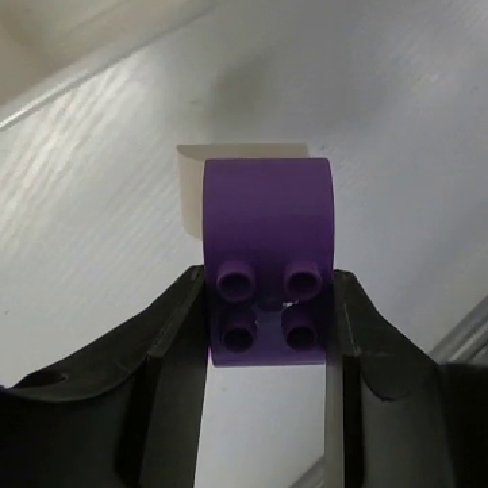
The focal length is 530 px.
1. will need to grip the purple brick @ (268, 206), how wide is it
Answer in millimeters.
Around 31 millimeters.
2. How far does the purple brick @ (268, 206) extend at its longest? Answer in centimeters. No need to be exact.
Around 5 centimeters.
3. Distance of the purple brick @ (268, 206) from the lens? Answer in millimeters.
Around 125 millimeters.
